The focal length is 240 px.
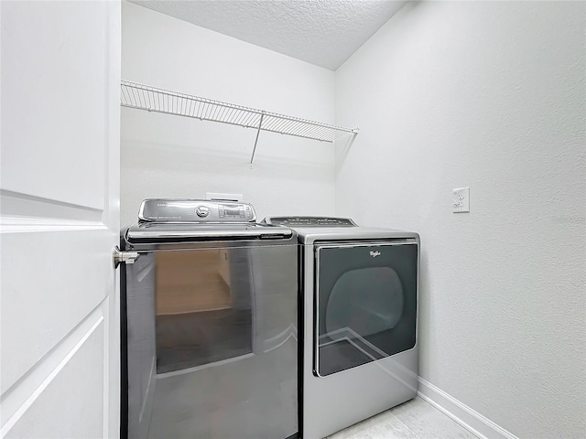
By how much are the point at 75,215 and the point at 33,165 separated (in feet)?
0.53

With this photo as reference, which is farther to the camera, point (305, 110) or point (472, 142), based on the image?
point (305, 110)

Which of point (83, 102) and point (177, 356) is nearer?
point (83, 102)

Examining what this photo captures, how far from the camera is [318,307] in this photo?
3.88ft

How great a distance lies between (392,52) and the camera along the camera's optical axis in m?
1.73

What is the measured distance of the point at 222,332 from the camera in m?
1.03

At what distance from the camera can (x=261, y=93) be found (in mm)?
2020

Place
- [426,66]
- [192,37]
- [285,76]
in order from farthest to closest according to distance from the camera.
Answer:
1. [285,76]
2. [192,37]
3. [426,66]

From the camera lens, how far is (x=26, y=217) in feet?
0.85

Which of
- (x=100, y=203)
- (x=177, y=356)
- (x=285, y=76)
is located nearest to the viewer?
(x=100, y=203)

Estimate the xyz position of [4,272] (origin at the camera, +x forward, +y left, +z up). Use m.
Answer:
(0.22, 0.26, -0.05)

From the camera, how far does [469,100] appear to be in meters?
1.26

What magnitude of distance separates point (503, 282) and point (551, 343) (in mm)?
264

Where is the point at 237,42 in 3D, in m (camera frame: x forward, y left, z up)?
(1.94, 0.44, 1.42)

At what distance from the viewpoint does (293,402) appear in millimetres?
1173

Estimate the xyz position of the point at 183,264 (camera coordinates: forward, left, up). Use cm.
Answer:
(96, 43, -18)

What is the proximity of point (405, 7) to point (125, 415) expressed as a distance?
265cm

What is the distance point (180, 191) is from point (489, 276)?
1.93 metres

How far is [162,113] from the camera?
68.1 inches

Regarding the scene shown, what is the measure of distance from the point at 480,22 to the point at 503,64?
0.28m

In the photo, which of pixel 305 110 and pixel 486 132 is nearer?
pixel 486 132

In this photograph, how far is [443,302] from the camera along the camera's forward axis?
138 cm

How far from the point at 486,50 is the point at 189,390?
206 centimetres
